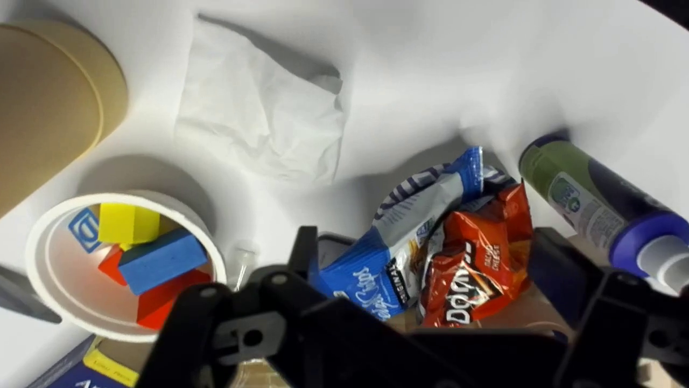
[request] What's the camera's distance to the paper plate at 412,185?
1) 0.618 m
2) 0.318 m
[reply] 2) 0.318 m
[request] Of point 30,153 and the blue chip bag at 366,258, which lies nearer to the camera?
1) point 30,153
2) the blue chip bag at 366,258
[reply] 1) point 30,153
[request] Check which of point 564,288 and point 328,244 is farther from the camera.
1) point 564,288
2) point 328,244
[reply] 2) point 328,244
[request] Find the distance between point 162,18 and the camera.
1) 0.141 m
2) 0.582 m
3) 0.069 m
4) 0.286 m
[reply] 4) 0.286 m
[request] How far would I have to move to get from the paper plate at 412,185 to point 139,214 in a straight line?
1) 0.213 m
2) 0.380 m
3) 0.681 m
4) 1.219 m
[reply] 1) 0.213 m
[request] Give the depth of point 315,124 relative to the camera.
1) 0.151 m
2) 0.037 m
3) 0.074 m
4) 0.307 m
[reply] 4) 0.307 m
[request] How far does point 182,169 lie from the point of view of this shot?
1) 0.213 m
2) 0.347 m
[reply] 2) 0.347 m
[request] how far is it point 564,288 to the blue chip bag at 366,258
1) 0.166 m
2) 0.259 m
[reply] 1) 0.166 m
